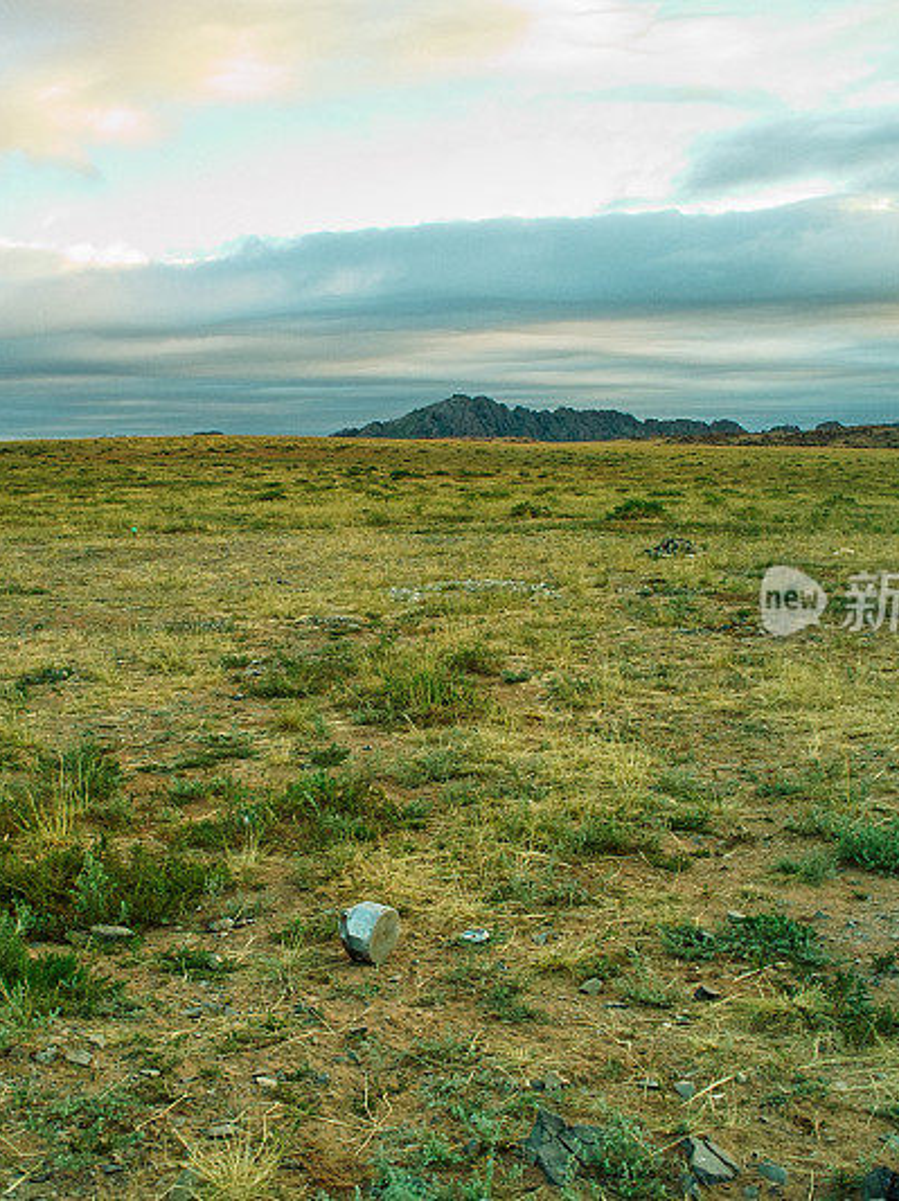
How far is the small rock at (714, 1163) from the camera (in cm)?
350.0
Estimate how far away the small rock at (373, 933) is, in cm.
496.5
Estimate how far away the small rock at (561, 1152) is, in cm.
358.2
